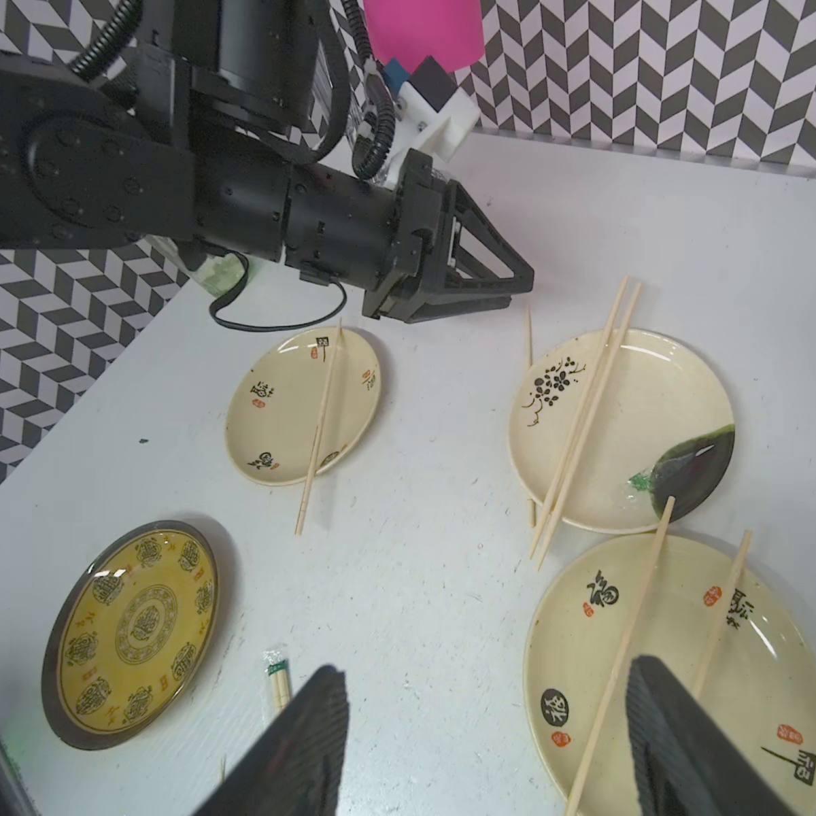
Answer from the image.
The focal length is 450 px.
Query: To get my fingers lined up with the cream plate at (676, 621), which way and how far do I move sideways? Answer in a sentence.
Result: My estimate is 12.9 centimeters right.
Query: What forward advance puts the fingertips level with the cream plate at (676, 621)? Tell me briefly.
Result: 13.2 centimeters more.
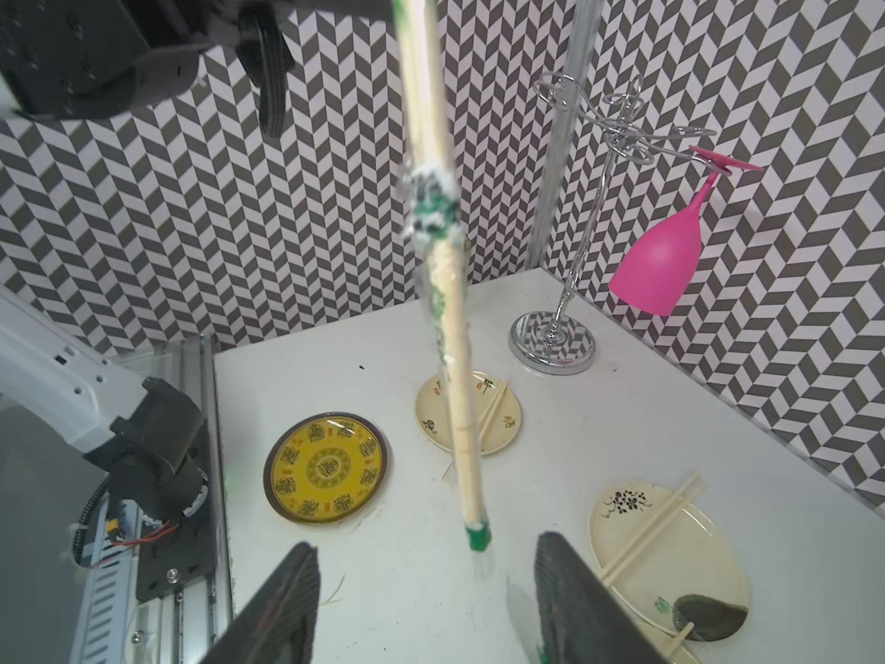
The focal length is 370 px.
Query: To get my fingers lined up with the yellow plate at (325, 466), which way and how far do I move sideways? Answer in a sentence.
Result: My estimate is 10.1 centimeters left.
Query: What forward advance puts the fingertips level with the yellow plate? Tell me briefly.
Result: 30.7 centimeters more.
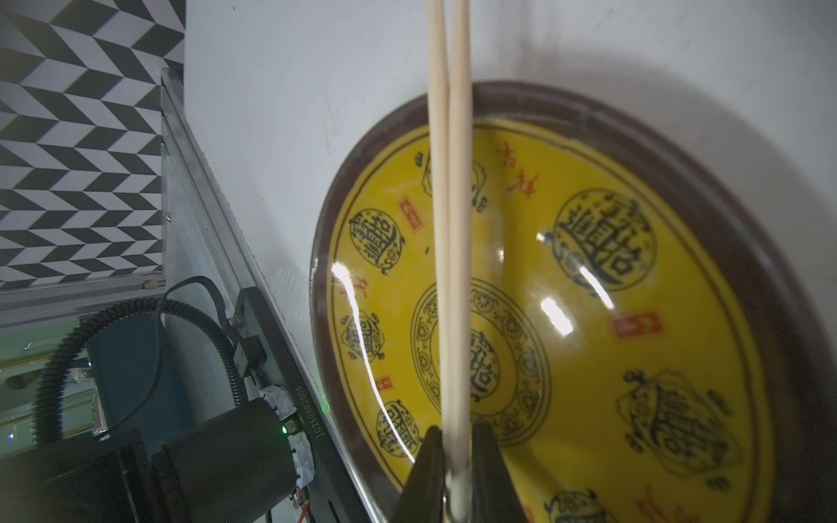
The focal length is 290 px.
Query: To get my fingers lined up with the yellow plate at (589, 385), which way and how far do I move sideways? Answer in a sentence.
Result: My estimate is 3.7 centimeters right.
